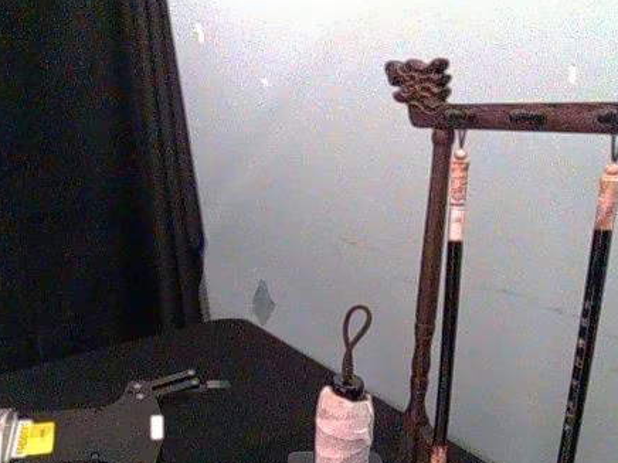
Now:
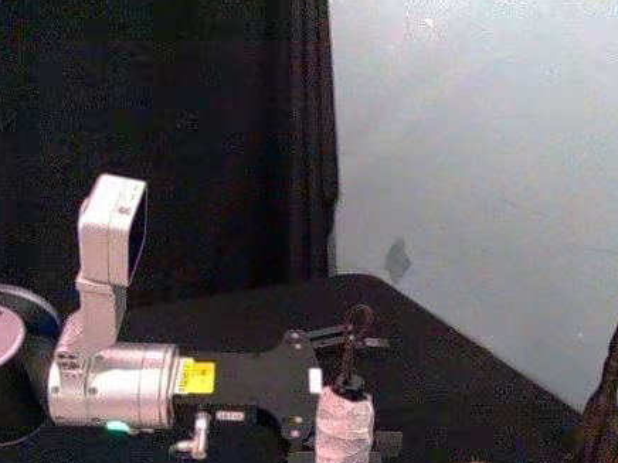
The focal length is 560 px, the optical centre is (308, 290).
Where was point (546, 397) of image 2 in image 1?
[399, 417]
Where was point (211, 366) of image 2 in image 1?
[51, 425]
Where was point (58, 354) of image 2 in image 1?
out of view
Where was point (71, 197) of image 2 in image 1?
out of view
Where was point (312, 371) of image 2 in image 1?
[154, 418]
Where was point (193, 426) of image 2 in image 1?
out of view
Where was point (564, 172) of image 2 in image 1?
[389, 212]
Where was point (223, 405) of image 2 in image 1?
out of view
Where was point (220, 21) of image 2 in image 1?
[69, 83]
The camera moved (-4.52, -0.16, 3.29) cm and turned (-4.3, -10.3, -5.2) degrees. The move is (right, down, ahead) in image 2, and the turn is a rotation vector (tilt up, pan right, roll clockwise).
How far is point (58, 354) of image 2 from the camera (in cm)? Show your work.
Same point in image 1: out of view, so can't triangulate
Depth ≈ 33.4 cm
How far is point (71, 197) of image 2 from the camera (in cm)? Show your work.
Same point in image 1: out of view, so can't triangulate
Depth ≈ 81.7 cm
